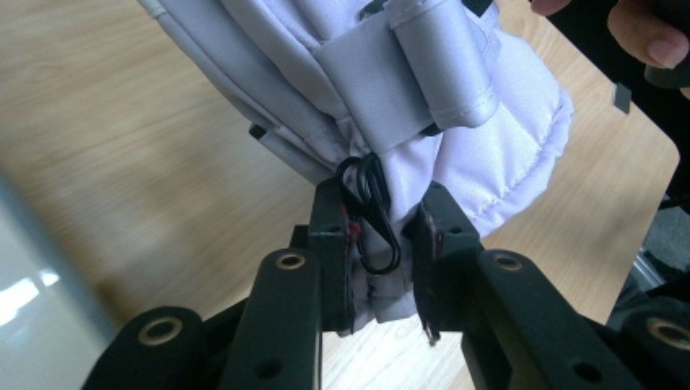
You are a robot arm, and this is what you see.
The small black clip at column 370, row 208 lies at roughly 9.1 centimeters from the camera.
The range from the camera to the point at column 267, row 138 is 10.5 centimeters.
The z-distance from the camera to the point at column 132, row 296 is 19.5 centimeters.
